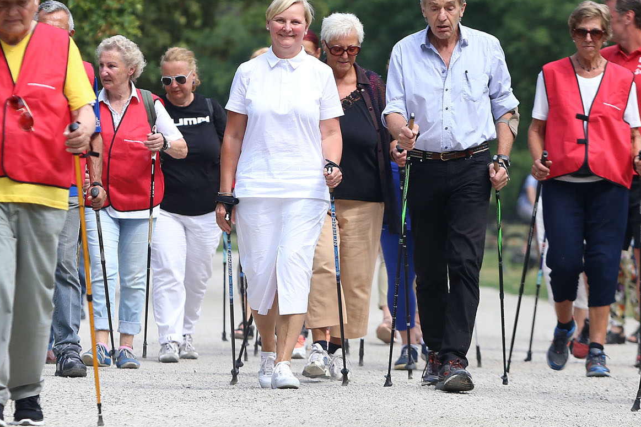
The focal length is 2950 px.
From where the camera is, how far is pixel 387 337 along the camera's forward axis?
936 inches

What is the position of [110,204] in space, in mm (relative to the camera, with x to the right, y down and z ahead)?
(-1428, -64, 20034)

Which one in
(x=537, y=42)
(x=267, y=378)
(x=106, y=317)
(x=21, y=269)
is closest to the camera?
(x=21, y=269)

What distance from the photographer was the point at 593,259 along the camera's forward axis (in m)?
19.8

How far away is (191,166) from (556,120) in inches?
122

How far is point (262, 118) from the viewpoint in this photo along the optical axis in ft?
56.5

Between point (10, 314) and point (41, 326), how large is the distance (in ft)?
1.21

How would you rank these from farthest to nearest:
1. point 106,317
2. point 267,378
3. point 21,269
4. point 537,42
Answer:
point 537,42 → point 106,317 → point 267,378 → point 21,269

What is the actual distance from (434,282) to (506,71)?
1376 millimetres

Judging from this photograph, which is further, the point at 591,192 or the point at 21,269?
the point at 591,192

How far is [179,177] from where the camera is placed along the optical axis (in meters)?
21.3

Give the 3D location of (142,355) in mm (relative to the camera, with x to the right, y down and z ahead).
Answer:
(-1295, 1030, 21432)

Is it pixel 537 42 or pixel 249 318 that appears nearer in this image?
pixel 249 318

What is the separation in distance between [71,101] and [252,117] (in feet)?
12.2

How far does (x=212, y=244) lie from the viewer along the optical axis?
2173cm

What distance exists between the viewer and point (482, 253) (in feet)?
57.5

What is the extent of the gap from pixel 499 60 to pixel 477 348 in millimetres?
3431

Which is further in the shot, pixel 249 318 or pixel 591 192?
pixel 249 318

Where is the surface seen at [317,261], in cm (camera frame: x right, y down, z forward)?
(-2, 32, 1939)

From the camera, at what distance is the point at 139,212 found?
2030cm

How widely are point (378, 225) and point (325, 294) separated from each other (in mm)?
861

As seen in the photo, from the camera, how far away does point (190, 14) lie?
6221 cm

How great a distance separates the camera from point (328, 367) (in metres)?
18.3
